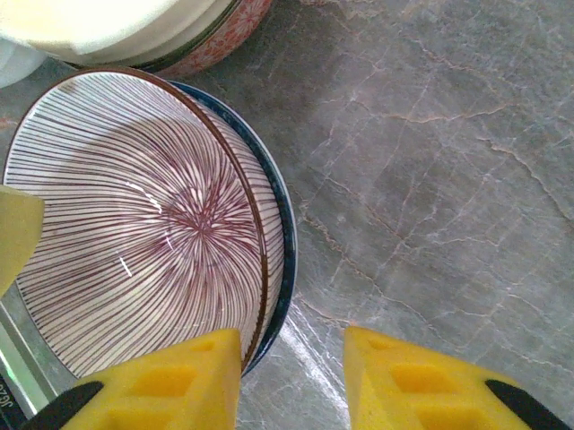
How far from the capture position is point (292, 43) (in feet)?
0.52

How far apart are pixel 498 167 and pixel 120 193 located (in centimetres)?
15.9

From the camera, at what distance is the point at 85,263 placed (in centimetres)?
15.0

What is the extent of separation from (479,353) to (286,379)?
0.09 m

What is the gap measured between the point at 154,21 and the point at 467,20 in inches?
4.66

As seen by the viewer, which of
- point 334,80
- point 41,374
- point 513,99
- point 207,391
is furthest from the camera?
point 41,374

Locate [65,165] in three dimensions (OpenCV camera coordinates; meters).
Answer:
(-0.089, -0.018, 0.137)

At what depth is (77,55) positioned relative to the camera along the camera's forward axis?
0.10 meters

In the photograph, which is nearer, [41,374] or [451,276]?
[451,276]

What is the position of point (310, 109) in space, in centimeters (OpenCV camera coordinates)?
(0.9, -4.7, 16.0)

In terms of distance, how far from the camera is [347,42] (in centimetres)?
15.3

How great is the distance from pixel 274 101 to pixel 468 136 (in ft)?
0.28

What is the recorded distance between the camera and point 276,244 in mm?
99

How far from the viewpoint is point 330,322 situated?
16.4 centimetres

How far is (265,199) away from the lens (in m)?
0.10

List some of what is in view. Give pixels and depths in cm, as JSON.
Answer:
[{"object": "dark-blue-rimmed bowl", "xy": [285, 242], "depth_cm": 10.6}, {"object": "red-patterned bowl", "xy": [215, 40], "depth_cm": 11.7}]

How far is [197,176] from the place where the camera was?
0.14 meters

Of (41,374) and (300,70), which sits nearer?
(300,70)
